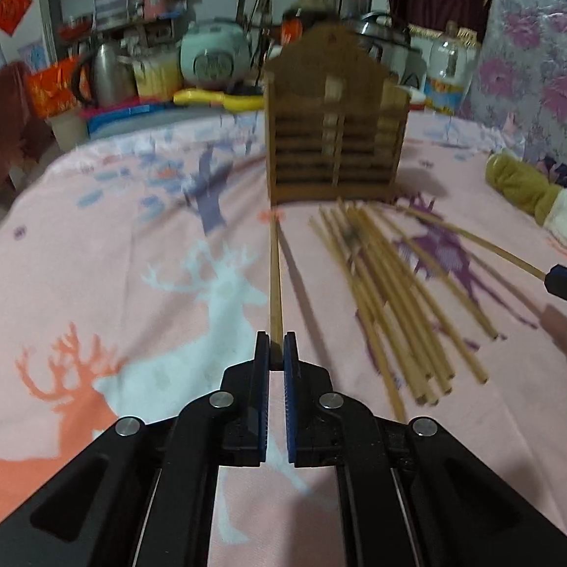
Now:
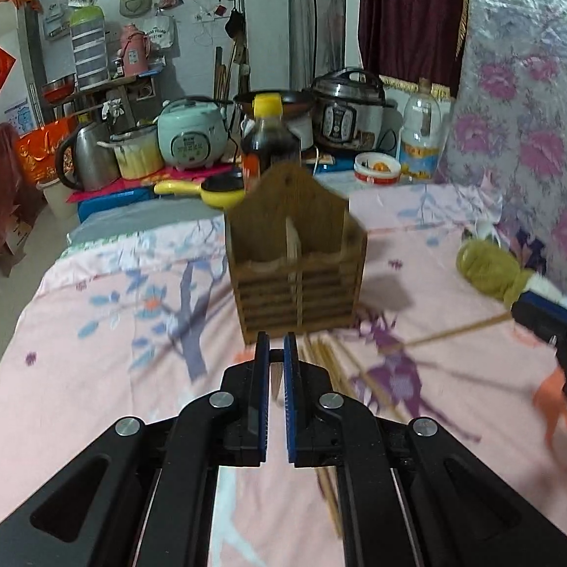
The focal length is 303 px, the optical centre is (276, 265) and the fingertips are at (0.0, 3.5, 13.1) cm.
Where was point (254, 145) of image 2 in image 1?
[296, 12]
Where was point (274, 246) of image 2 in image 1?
[315, 89]
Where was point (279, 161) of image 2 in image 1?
[323, 24]
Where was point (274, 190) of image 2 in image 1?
[317, 45]
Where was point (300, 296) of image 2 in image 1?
[339, 146]
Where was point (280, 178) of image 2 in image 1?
[324, 36]
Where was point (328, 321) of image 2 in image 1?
[365, 187]
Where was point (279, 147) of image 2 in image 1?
[323, 14]
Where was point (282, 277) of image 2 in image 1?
[322, 120]
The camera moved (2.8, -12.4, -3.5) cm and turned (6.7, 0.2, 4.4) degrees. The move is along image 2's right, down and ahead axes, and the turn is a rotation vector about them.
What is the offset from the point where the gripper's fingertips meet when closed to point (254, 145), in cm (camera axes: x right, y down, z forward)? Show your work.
In image 1: (296, 12)
Lens distortion: too large to triangulate
Estimated depth ≈ 33.0 cm
Right of the camera ≈ -2.5 cm
Down from the camera ≈ -13.9 cm
Offset = (right, down, depth) - fingertips = (-2.5, -13.9, 33.0) - (0.0, 3.5, 13.1) = (-2.5, -17.4, 19.9) cm
Would the fingertips close on that exact spot? no
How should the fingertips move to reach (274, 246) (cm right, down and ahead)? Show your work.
In image 1: (315, 89)
Lens distortion: too large to triangulate
Estimated depth ≈ 35.3 cm
Right of the camera = (x - centre x) * depth / focal length = (274 - 276) * 35.3 / 303 = -0.2 cm
Down from the camera = (y - centre y) * depth / focal length = (246 - 265) * 35.3 / 303 = -2.2 cm
Offset = (right, down, depth) - fingertips = (-0.2, -2.2, 35.3) - (0.0, 3.5, 13.1) = (-0.2, -5.7, 22.2) cm
Would the fingertips close on that exact spot? no
